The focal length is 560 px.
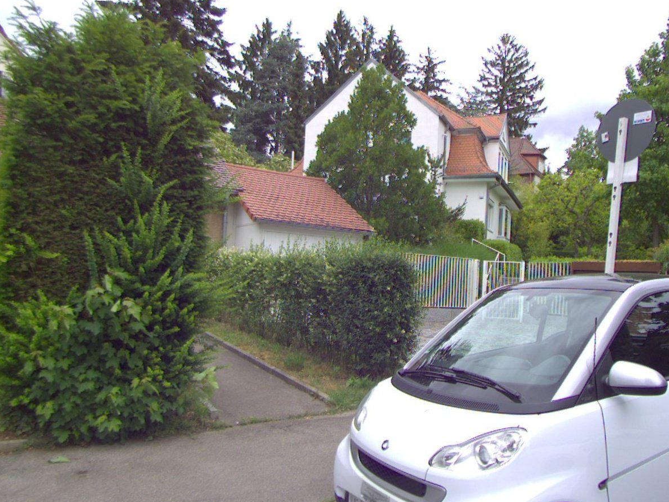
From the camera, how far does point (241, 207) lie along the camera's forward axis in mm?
14072

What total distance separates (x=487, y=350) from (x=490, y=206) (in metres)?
27.2

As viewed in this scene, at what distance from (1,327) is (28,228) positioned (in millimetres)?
767

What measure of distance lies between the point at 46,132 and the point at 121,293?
1.39 m

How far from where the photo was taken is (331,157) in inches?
668

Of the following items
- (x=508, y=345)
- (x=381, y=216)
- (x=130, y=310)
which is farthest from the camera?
(x=381, y=216)

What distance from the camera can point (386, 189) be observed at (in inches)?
668

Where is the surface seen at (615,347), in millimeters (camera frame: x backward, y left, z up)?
(-3691, -1877, -619)

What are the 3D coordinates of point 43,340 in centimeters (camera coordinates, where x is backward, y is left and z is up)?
(-436, 229, -68)

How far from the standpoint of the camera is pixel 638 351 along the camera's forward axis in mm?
3484

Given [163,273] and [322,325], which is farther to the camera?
[322,325]

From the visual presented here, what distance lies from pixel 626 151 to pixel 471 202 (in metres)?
22.6

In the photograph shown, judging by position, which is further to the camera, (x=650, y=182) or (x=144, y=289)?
(x=650, y=182)

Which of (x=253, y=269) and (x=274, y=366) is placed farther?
(x=253, y=269)

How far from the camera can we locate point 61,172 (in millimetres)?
4479

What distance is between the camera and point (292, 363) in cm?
733

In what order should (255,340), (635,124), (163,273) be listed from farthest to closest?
(255,340) > (635,124) > (163,273)

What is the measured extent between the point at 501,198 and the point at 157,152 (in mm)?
30973

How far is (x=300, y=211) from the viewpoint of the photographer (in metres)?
14.0

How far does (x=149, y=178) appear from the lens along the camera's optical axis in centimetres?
479

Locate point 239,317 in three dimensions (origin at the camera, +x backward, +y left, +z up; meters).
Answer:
(-10.18, 1.76, -1.19)

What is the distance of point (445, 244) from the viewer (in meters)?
18.5

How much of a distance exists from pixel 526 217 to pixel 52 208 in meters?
40.4
